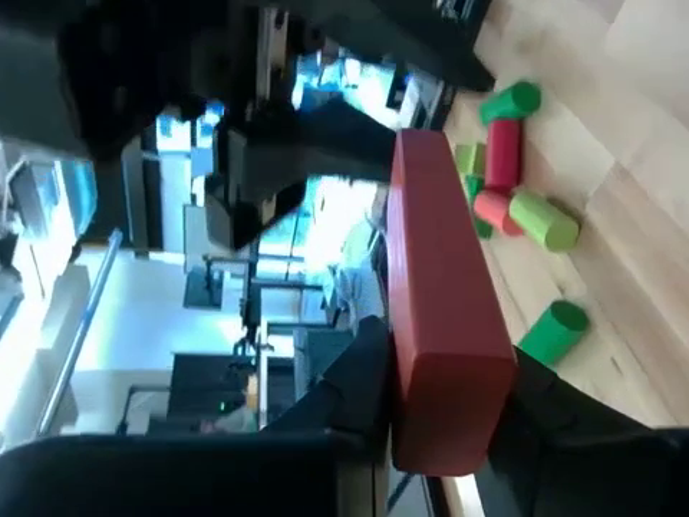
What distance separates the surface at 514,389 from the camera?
69 mm
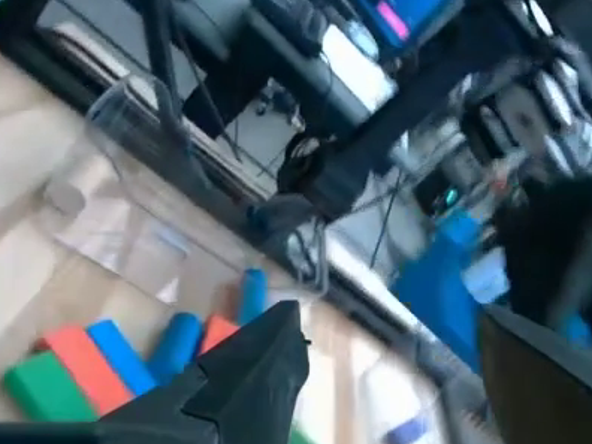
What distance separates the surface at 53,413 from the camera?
312 mm
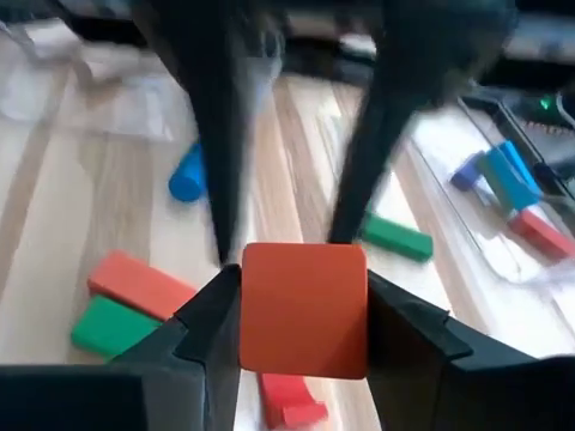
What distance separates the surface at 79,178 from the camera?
306 mm
